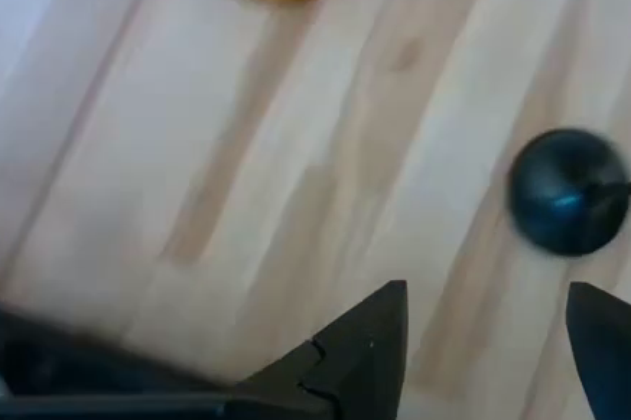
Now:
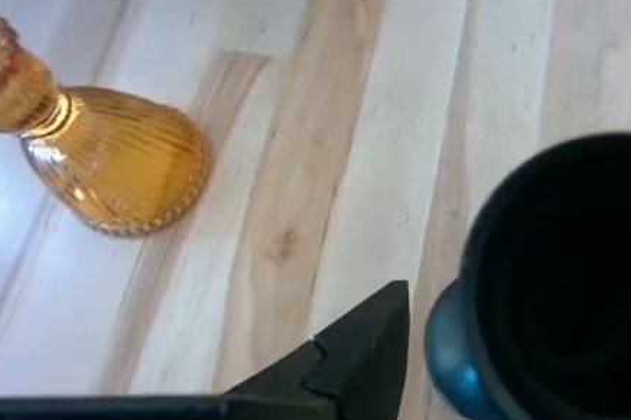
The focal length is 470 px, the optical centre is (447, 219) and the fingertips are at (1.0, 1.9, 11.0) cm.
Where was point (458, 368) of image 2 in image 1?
[555, 196]
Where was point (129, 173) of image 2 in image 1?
out of view
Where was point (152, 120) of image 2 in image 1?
out of view
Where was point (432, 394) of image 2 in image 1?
[503, 218]
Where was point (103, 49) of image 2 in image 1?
out of view
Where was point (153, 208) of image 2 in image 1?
out of view
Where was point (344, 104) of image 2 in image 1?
out of view
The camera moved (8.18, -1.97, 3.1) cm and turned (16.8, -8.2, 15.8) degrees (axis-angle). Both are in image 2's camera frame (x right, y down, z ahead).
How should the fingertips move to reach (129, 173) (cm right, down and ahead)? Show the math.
In image 1: out of view, so can't triangulate
Depth by eye ≈ 20.8 cm
Right of the camera ≈ -14.3 cm
Down from the camera ≈ -2.0 cm
From the fingertips = (right, down, depth) - fingertips = (-14.3, -2.0, 20.8) - (1.0, 1.9, 11.0) = (-15.3, -3.9, 9.8) cm
Between the fingers? no
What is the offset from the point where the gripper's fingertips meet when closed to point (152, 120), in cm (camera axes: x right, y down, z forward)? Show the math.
In image 1: out of view, so can't triangulate
Depth by eye ≈ 21.5 cm
Right of the camera ≈ -13.7 cm
Down from the camera ≈ -4.6 cm
From the fingertips = (right, down, depth) - fingertips = (-13.7, -4.6, 21.5) - (1.0, 1.9, 11.0) = (-14.7, -6.5, 10.5) cm
Between the fingers? no
